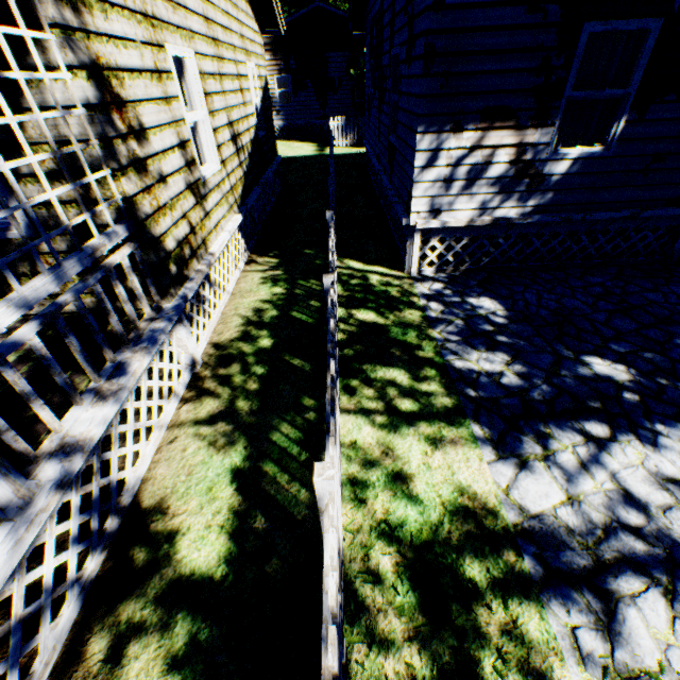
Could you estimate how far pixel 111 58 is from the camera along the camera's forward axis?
3.17 m

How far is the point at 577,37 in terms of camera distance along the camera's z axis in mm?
4559

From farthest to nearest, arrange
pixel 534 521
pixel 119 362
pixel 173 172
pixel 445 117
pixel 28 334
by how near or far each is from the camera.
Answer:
1. pixel 445 117
2. pixel 173 172
3. pixel 119 362
4. pixel 534 521
5. pixel 28 334

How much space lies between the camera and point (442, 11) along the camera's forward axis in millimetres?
4379

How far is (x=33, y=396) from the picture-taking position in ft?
7.56

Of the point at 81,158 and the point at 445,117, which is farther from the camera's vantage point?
the point at 445,117

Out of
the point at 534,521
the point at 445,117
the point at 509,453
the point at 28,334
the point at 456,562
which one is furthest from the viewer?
the point at 445,117

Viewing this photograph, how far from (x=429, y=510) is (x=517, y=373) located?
89.5 inches

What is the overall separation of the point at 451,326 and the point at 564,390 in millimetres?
1727

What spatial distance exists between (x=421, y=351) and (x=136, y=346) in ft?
11.5

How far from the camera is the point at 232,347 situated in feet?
16.7

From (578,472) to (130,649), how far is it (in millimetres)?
3984

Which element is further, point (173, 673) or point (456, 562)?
point (456, 562)

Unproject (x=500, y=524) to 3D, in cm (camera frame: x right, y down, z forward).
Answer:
(139, 159, 294)

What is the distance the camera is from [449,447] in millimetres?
3566

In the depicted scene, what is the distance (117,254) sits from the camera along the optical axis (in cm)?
327

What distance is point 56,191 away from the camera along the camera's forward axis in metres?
2.55

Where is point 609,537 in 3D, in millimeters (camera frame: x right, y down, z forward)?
(2231, 1633, 2816)

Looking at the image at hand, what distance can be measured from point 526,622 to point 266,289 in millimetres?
5751

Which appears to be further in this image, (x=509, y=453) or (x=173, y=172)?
(x=173, y=172)

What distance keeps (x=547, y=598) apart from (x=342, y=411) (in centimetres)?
238

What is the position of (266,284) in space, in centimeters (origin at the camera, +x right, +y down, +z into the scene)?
(-145, -110, 668)

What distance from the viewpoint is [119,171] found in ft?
10.5
